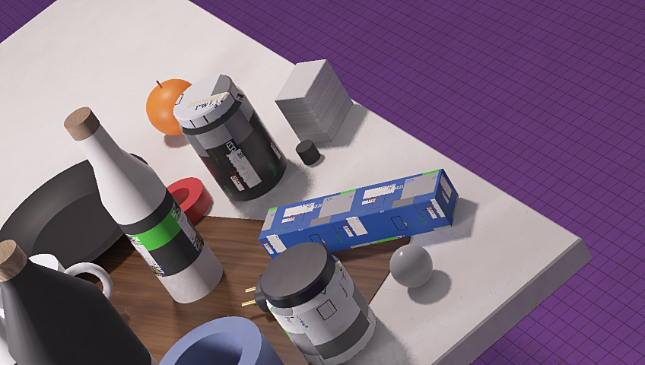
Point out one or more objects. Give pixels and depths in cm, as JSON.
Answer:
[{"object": "bottle", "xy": [147, 212], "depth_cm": 160.0}, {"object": "jar", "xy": [230, 138], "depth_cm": 170.2}]

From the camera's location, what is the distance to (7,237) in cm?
190.8

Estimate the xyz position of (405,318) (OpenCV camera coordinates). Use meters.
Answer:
(0.075, 0.123, 1.490)

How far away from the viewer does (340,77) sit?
3357 mm

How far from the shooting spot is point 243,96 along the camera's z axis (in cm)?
171.4

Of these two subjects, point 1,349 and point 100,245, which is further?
point 100,245

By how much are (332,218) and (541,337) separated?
995mm

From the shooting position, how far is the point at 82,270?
1.678m

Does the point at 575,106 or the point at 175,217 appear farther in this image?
the point at 575,106

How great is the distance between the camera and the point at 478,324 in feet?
4.715

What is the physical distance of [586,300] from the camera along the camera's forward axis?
2519 mm

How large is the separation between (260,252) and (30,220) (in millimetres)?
375

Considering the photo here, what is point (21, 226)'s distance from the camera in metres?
1.919

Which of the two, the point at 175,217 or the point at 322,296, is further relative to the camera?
the point at 175,217

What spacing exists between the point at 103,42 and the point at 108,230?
0.452 metres

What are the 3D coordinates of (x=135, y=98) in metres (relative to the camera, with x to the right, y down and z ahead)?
(-0.234, -0.105, 2.053)

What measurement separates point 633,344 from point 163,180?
0.862 meters

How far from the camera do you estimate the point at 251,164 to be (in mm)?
1724
